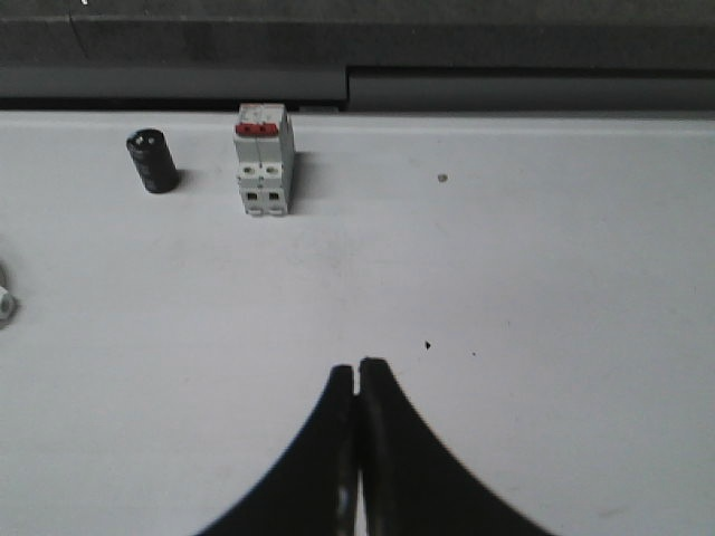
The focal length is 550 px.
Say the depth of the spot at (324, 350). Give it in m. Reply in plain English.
Judging by eye, the spot at (324, 350) is 0.372 m from the camera.
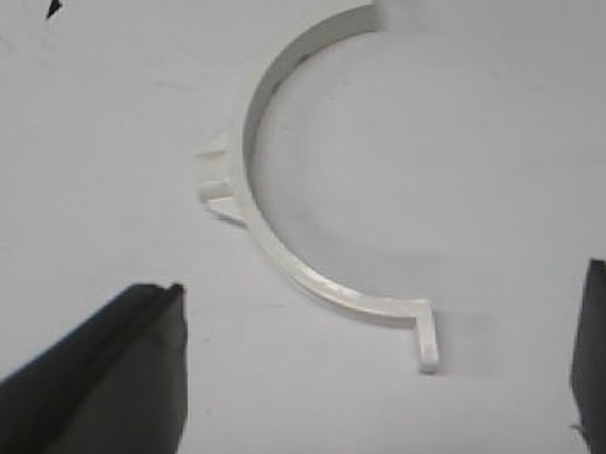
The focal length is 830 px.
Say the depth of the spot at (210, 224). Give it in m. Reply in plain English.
Judging by eye, the spot at (210, 224) is 0.304 m from the camera.
